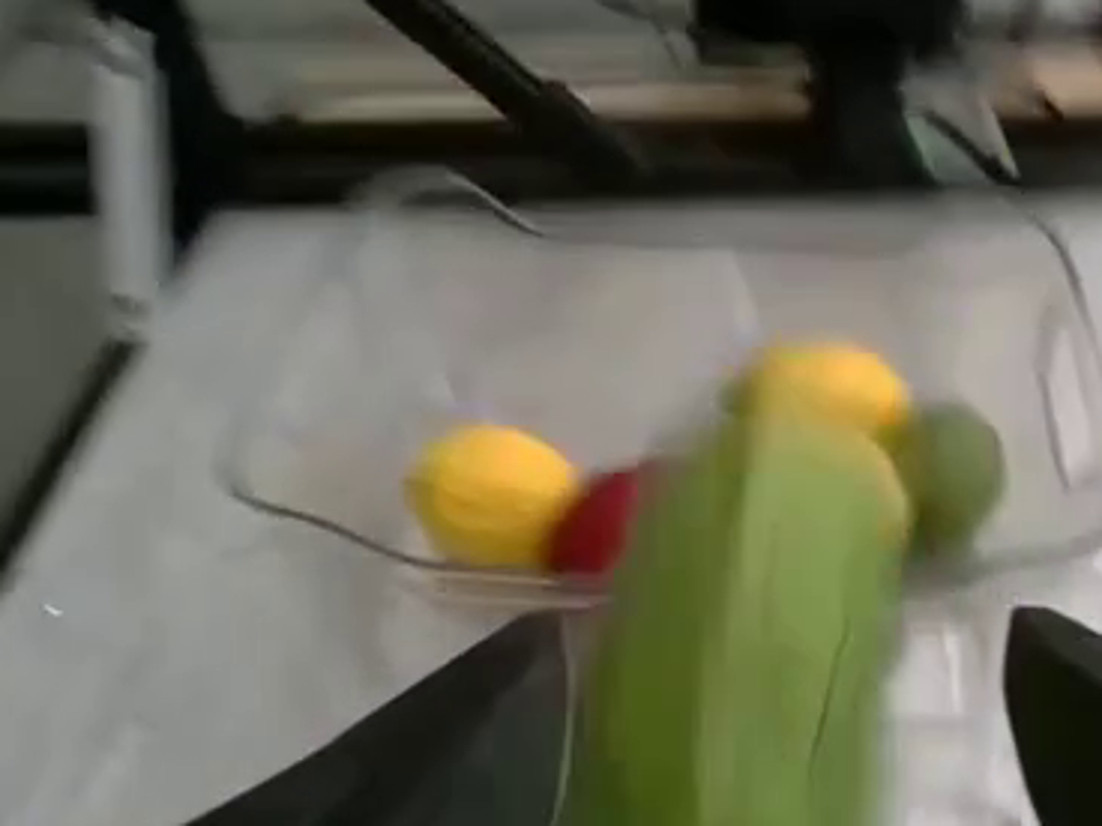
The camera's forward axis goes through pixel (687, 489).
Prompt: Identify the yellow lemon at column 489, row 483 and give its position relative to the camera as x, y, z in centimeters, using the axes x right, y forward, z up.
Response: (-6.8, 33.4, 0.3)

